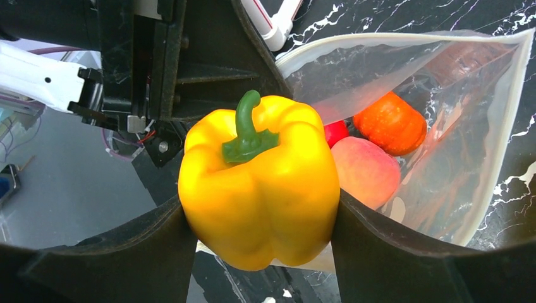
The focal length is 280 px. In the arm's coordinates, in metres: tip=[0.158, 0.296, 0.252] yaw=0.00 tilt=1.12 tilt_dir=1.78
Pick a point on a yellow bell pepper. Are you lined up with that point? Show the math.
Yellow bell pepper: at (259, 190)
Going straight down, the gripper lands at: (254, 186)
Gap right in the image ~ 0.023 m
Gap up in the image ~ -0.005 m
Image right, in the arm's axes = (cos(yaw), sin(yaw)) = (cos(0.00), sin(0.00)) = (1.000, 0.000)
Image up, in the arm's axes = (-sin(yaw), cos(yaw)) = (0.000, 1.000)
Move = gap right * image right + gap up * image up = 0.023 * (1.000, 0.000) + (-0.005) * (0.000, 1.000) = (0.023, -0.005) m
Target = tip + move = (0.158, 0.296) + (0.023, -0.005) = (0.181, 0.291) m
Distance to move = sqrt(0.023**2 + (-0.005)**2) = 0.024 m
Lined up (within 0.02 m)? 0.024 >= 0.02, so no
